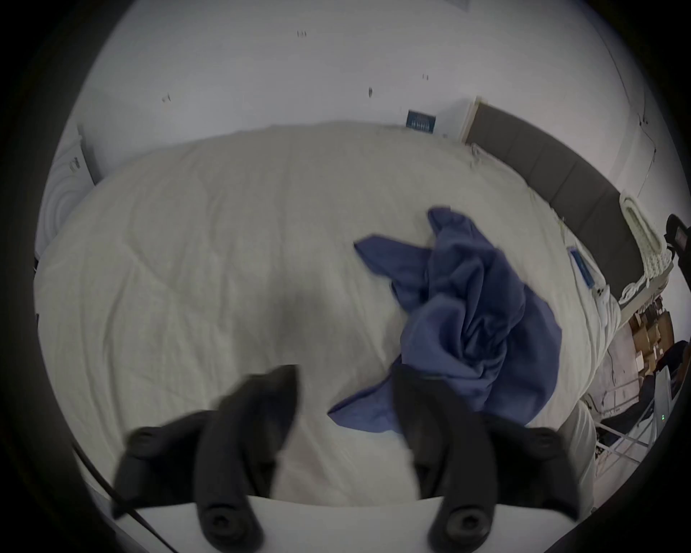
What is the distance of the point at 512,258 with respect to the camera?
30.8 cm

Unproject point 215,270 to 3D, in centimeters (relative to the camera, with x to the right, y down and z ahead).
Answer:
(-16.0, -0.8, 21.7)

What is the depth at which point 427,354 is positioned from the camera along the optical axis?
0.141m

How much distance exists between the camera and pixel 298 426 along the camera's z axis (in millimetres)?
141

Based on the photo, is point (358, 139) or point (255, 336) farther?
point (358, 139)

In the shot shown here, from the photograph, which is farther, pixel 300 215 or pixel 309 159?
pixel 309 159

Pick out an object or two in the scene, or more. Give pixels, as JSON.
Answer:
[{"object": "shirt", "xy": [468, 319]}]

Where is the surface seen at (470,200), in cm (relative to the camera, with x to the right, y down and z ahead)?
(29.5, -18.3, 40.7)

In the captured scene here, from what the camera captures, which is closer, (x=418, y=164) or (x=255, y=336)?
(x=255, y=336)

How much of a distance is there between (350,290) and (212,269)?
171 millimetres

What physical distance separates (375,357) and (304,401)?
78 mm

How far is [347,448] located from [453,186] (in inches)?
21.56

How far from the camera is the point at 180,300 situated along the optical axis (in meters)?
0.187

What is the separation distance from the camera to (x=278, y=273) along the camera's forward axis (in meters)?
0.228

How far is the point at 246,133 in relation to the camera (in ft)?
1.969

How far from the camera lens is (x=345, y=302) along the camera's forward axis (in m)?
0.219

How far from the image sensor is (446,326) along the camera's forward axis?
160mm

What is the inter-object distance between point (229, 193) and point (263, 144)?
1.028 ft
